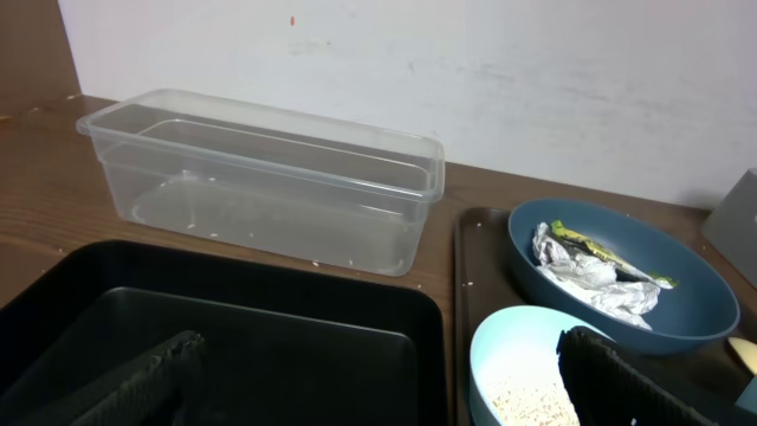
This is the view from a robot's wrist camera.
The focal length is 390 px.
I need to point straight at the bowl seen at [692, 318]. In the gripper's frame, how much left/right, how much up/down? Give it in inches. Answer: 10.9 inches right, 6.3 inches down
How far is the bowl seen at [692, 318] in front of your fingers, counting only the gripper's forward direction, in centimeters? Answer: 19.2 centimeters
